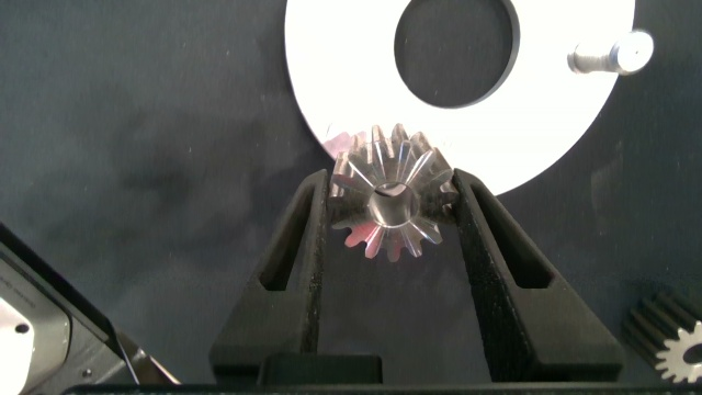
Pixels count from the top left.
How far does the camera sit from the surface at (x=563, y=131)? 15cm
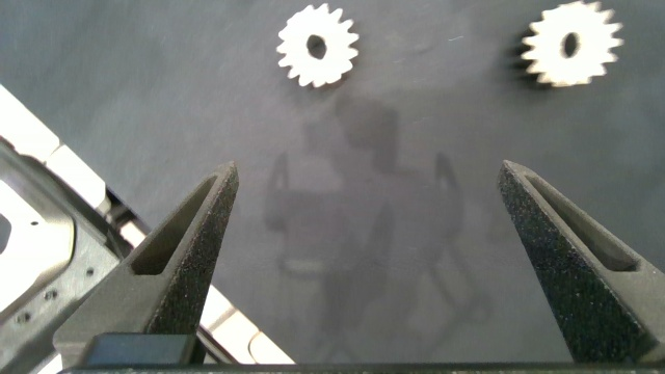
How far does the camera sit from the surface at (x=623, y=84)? 20cm
